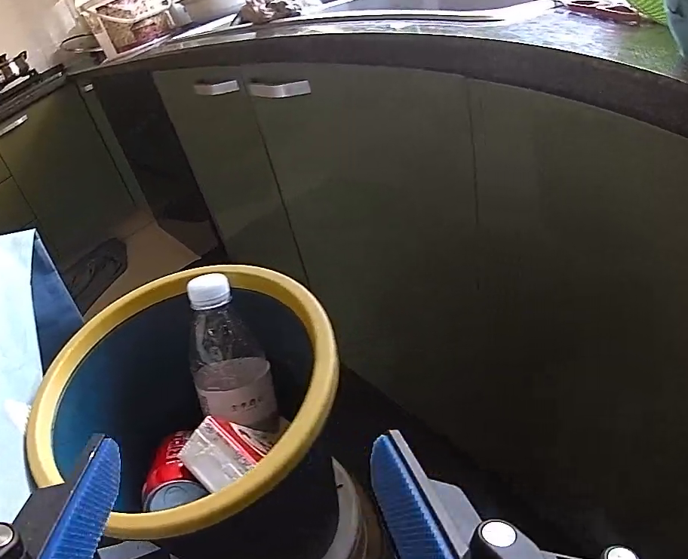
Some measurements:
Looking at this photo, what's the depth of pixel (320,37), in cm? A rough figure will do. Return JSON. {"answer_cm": 49}
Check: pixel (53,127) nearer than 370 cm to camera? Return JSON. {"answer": true}
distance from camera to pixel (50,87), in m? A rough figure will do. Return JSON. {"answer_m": 1.45}
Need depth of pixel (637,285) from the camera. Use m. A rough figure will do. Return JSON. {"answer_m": 0.36}
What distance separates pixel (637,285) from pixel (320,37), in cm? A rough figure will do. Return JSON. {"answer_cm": 42}
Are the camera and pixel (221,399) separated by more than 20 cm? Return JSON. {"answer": true}
